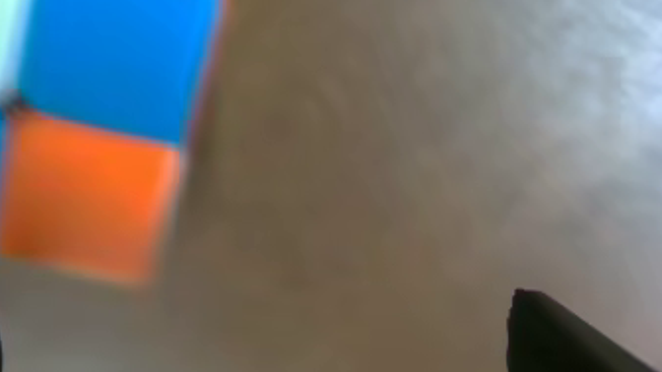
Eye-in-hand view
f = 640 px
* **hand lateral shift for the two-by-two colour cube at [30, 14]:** Left by 2.7 cm
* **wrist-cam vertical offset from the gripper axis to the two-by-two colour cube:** Up by 4.5 cm
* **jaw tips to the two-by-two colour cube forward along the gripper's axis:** 1.0 cm
